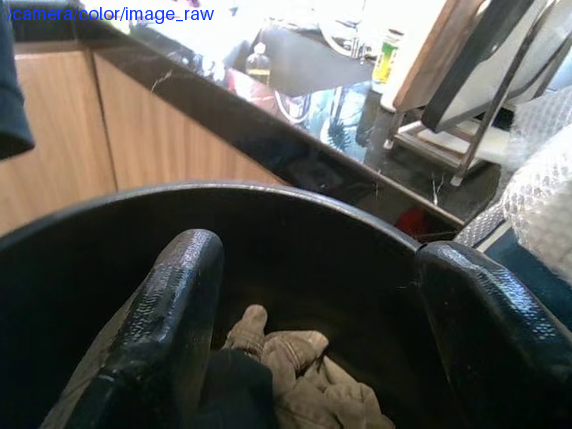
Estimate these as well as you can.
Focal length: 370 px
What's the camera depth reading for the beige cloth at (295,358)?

Close to 32.2 cm.

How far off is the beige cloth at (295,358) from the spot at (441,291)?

Looks like 26.0 cm.

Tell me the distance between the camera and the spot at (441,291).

Roughly 8.7 cm from the viewpoint.

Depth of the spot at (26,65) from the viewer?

90.3 cm from the camera.

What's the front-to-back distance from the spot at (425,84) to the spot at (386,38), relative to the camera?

My estimate is 24.5 cm.

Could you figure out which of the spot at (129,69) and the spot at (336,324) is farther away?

The spot at (129,69).

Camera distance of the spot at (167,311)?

Approximately 6.2 cm.

